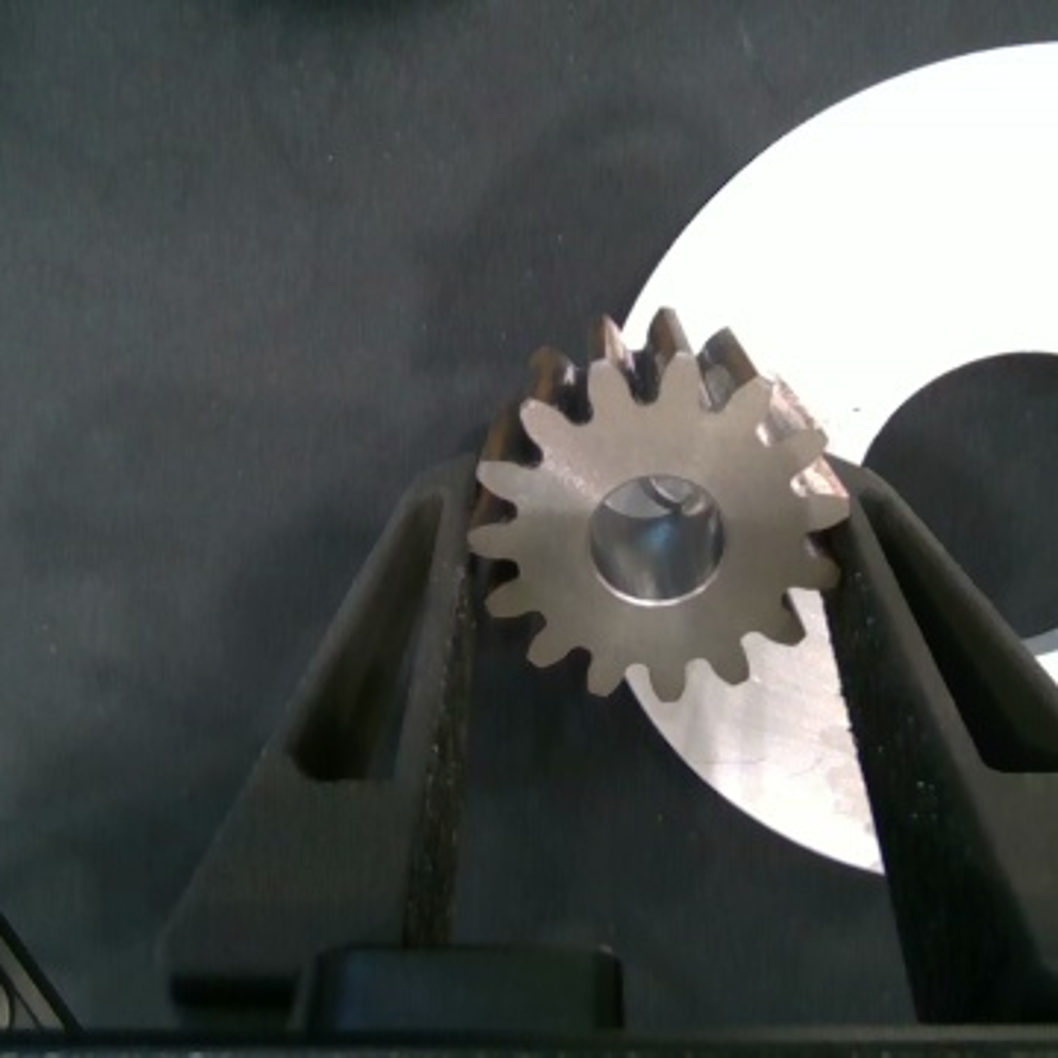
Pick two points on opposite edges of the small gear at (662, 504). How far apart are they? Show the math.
True size: about 3.7 cm
Edge pixels: (580, 649), (747, 358)
Size in pixels = sqrt((747 - 580)^2 + (649 - 358)^2) = 336 px
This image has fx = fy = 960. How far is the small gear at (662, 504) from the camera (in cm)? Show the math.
Distance = focal length * true size / size in pixels = 960 * 3.7 / 336 = 10.6 cm
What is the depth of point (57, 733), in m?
0.190
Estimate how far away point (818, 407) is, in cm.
15.1
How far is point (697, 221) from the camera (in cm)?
14.4
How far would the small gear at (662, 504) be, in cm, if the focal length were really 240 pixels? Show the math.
Distance = focal length * true size / size in pixels = 240 * 3.7 / 336 = 2.6 cm
